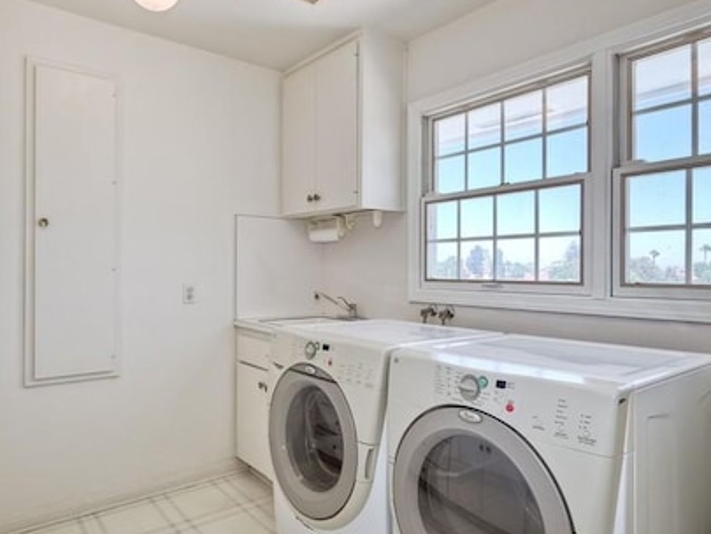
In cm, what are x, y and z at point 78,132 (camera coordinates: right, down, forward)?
(-137, -66, 240)

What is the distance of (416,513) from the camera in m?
1.58

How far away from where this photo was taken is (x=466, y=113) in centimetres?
263

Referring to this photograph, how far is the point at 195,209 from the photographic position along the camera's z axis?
2839 millimetres

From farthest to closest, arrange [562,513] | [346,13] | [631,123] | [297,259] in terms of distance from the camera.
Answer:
[297,259], [346,13], [631,123], [562,513]

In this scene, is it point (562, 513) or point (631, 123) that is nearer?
point (562, 513)

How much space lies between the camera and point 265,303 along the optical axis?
10.3 ft

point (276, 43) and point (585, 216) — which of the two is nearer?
point (585, 216)

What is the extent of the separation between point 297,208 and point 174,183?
0.73m

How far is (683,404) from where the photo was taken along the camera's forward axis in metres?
1.41

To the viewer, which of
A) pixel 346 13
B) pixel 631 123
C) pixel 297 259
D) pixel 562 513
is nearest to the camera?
pixel 562 513

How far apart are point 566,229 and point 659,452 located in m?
1.13

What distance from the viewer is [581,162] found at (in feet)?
7.10

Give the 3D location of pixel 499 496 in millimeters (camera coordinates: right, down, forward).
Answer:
(392, 628, 1400)

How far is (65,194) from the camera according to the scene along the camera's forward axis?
2367mm

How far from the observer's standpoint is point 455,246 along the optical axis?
8.78 feet

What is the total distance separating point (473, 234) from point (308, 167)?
105 cm

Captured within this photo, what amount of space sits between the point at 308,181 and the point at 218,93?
0.74m

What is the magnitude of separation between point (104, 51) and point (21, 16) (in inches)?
14.6

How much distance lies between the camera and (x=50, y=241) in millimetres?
2321

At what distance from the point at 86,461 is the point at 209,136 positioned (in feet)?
6.10

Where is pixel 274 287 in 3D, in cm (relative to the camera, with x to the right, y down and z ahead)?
(-52, 13, 316)
